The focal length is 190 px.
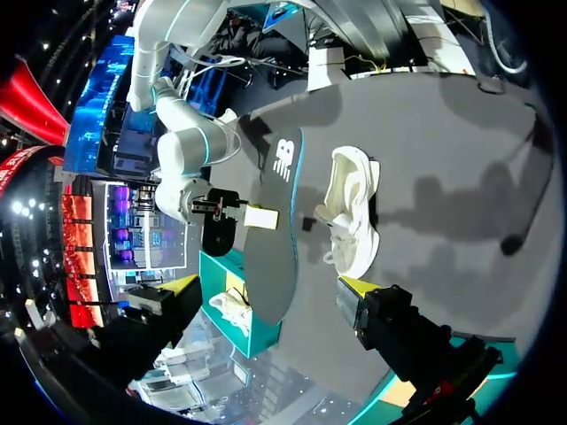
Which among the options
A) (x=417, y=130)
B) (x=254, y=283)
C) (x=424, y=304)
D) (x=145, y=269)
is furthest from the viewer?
(x=145, y=269)

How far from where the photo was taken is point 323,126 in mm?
489

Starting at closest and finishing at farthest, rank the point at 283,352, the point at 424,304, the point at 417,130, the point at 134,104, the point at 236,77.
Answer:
the point at 424,304 < the point at 417,130 < the point at 134,104 < the point at 283,352 < the point at 236,77

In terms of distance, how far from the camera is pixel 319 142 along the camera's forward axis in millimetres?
500

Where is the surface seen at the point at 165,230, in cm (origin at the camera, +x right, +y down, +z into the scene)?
(-308.1, 51.9, 450.1)

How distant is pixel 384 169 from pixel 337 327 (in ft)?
1.408

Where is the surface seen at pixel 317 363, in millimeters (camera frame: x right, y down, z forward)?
(132, 497, 454)

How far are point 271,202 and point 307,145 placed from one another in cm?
36.0

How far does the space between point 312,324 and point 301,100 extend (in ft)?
2.348

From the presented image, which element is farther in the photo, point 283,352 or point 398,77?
point 283,352

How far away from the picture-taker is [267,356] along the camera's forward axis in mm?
1658

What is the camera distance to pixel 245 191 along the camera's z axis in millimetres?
734

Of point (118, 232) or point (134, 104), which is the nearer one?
point (134, 104)

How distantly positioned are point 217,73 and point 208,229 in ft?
9.036

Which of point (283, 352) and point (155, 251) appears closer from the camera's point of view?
point (283, 352)

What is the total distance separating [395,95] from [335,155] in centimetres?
26.0

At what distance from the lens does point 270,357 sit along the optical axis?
1.627 m

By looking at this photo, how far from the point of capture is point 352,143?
43.0 cm

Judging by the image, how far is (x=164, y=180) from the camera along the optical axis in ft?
1.281

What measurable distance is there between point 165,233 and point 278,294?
5334 mm

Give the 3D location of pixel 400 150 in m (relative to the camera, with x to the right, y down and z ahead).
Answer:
(0.280, -0.140, 0.341)

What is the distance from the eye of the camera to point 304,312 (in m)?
0.512

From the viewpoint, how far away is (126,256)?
4408 mm
